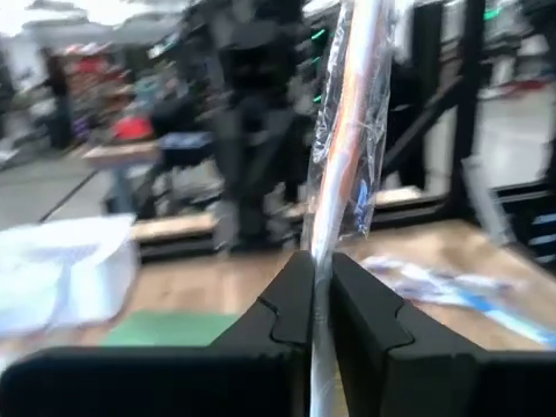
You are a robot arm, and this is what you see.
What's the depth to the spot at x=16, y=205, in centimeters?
Somewhere near 355.7 centimeters.

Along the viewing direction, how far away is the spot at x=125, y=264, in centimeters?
I'd estimate 50.5 centimeters.

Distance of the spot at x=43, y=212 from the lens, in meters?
That's 3.339 meters.

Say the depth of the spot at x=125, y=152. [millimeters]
The depth is 1517 millimeters.

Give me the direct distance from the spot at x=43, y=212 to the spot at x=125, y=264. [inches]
Roughly 133.7 inches.

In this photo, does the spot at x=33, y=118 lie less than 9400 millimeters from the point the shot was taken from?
Yes

